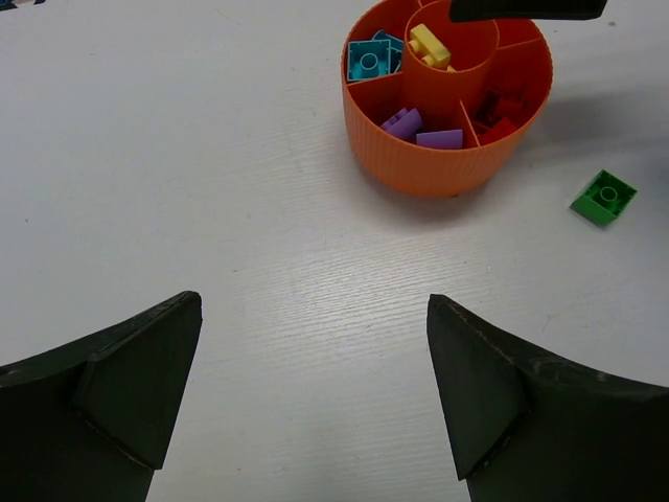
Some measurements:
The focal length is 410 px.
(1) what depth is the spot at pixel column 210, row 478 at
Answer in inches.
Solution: Close to 12.1 inches.
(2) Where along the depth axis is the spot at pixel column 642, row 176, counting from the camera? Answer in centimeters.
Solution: Around 35.6 centimeters.
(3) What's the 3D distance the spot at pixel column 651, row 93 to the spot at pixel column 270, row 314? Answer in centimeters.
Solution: 40.6 centimeters
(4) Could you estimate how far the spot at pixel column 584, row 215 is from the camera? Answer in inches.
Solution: The spot at pixel column 584, row 215 sits about 13.6 inches away.
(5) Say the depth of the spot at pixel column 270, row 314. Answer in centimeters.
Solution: 34.3 centimeters.
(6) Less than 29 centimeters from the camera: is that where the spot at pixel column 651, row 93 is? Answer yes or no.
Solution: No
